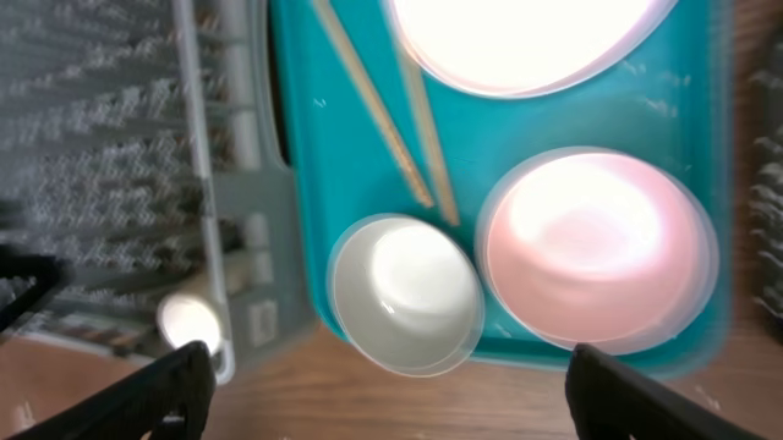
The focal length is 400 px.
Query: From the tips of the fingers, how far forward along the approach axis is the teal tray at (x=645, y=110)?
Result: 18.5 cm
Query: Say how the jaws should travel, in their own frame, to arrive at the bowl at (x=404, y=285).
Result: 1.2 cm to the right, 12.3 cm down, 21.5 cm forward
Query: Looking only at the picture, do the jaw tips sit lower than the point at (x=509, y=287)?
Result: yes
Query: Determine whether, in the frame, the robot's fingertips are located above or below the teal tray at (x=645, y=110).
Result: below
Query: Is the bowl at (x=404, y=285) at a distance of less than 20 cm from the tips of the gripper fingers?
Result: no
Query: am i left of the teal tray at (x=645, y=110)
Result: yes
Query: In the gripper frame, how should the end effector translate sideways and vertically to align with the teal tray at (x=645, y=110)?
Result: 16.2 cm to the right, 3.0 cm up
